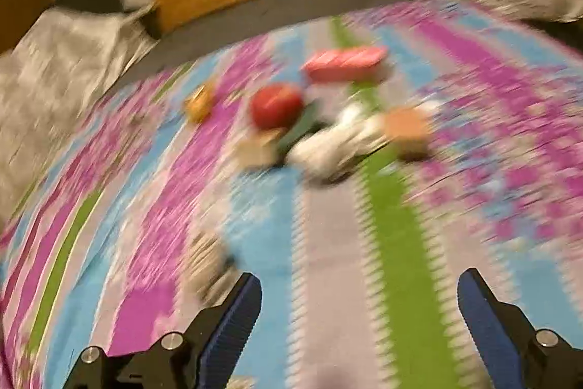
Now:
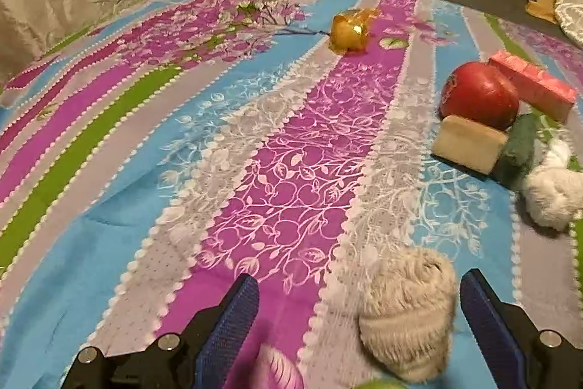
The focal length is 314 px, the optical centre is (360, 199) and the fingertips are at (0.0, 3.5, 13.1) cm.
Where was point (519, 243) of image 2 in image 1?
[301, 202]
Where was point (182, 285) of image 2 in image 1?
[120, 306]
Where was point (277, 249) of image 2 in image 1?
[158, 266]
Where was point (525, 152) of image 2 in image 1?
[299, 134]
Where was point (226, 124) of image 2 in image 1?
[129, 210]
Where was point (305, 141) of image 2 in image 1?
[170, 199]
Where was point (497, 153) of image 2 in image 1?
[275, 147]
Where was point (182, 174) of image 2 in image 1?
[112, 249]
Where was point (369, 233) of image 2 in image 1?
[200, 236]
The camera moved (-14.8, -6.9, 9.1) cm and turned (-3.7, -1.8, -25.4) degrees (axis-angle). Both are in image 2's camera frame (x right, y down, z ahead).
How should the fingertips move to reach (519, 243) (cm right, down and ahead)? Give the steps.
Match in image 1: (301, 202)
Lens distortion: too large to triangulate
Depth ≈ 19.8 cm
Right of the camera ≈ 11.1 cm
Down from the camera ≈ 3.1 cm
From the fingertips = (right, down, depth) − fingertips = (11.1, 3.1, 19.8) − (0.0, 3.5, 13.1) = (11.1, -0.4, 6.7) cm
Would closing now pinch that exact spot? no
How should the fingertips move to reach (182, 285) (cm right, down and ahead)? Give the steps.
Match in image 1: (120, 306)
Lens distortion: too large to triangulate
Depth ≈ 14.7 cm
Right of the camera ≈ -9.8 cm
Down from the camera ≈ 4.7 cm
From the fingertips = (right, down, depth) − fingertips = (-9.8, 4.7, 14.7) − (0.0, 3.5, 13.1) = (-9.8, 1.2, 1.6) cm
Would closing now pinch that exact spot? no
